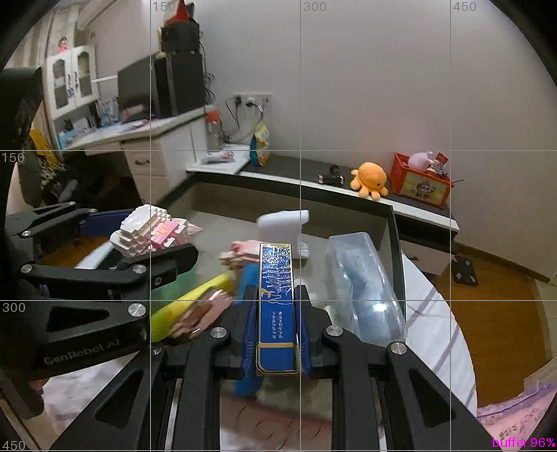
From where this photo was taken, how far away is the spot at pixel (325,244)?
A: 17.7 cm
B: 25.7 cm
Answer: B
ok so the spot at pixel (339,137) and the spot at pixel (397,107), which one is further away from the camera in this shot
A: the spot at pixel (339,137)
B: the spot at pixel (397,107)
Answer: A
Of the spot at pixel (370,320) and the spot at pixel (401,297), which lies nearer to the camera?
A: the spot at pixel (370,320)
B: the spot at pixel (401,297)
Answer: A
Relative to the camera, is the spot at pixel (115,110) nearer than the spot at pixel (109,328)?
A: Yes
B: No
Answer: B
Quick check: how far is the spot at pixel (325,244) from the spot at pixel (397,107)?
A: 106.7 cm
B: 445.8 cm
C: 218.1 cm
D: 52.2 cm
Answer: A
